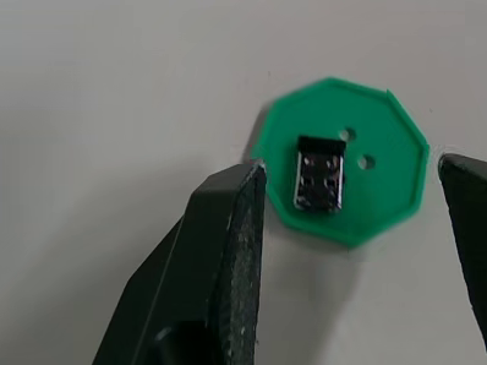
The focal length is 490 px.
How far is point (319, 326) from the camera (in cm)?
10.9
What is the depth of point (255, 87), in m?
0.139
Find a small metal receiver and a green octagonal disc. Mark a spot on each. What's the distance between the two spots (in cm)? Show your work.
Small metal receiver: pixel (319, 175), depth ≈ 12.1 cm
Green octagonal disc: pixel (345, 159), depth ≈ 12.6 cm
Gap in the image plane ≈ 0.8 cm
Depth gap = 12.6 - 12.1 = 0.5 cm
Total distance = √(gap in the image plane² + depth gap²) = √(0.8² + 0.5²) = 0.9 cm
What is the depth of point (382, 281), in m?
0.114
